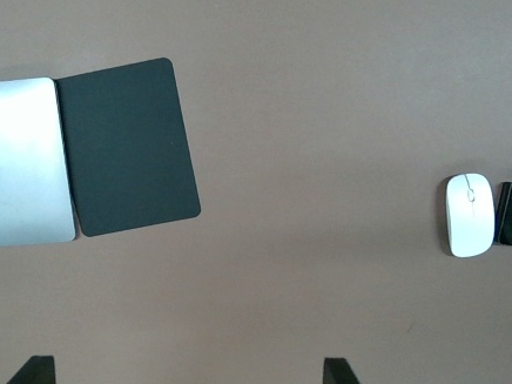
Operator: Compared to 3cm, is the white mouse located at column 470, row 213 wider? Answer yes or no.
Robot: Yes.
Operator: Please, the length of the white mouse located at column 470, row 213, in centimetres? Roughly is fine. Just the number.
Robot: 11
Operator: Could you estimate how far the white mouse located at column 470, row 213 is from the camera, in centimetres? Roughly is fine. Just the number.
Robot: 59
